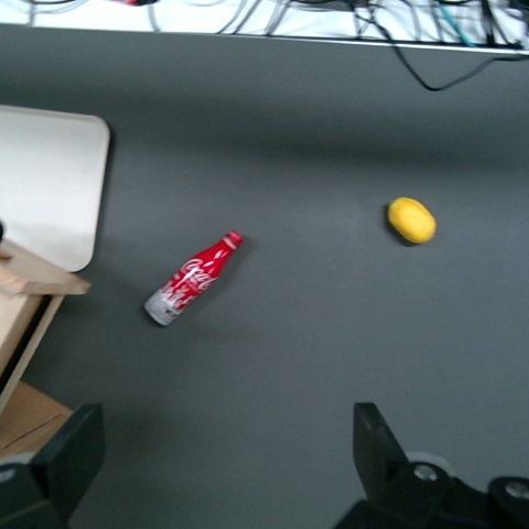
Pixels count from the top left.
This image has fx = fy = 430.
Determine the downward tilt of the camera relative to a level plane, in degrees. 89
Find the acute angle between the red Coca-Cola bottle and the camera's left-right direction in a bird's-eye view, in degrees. 44
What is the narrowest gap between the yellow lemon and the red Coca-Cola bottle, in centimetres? 24
